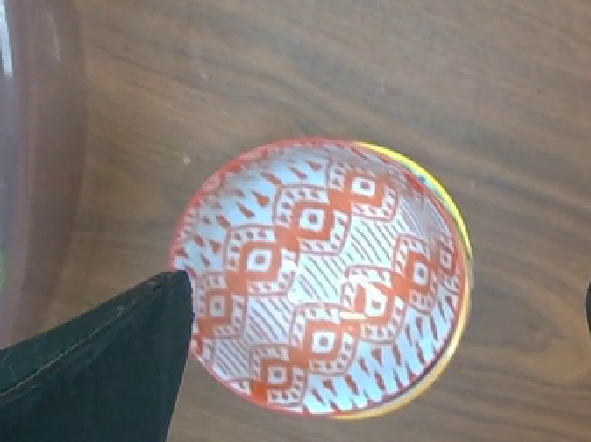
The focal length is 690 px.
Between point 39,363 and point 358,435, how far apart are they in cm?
31.1

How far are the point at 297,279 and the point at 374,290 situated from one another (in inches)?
1.43

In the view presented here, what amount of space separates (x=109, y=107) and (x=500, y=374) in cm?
25.3

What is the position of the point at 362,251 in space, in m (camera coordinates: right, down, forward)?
(0.031, 0.014, 0.321)

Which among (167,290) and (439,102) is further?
(439,102)

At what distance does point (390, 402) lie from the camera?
28.7cm

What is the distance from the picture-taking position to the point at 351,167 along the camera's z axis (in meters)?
0.297

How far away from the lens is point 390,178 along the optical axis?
291 millimetres

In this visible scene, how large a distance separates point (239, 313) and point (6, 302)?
0.121m

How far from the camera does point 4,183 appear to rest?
0.206 m

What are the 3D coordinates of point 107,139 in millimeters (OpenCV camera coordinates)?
(-93, -41, 362)

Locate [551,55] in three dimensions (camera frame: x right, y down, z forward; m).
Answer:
(0.137, -0.089, 0.353)

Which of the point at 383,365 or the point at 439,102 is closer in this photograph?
the point at 383,365

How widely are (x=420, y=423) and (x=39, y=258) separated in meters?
0.220

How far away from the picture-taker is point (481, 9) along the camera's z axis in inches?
13.77

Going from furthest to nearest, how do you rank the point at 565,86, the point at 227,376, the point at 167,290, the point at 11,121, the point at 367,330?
the point at 565,86
the point at 367,330
the point at 227,376
the point at 11,121
the point at 167,290

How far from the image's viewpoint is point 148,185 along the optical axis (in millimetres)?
366

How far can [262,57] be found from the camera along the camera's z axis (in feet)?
1.165

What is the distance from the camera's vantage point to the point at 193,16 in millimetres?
353

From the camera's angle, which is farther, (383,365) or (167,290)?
(383,365)

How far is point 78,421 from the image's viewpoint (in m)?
0.103

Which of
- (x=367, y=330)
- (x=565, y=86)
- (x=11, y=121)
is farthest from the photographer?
(x=565, y=86)

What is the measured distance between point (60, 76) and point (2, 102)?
0.539 ft
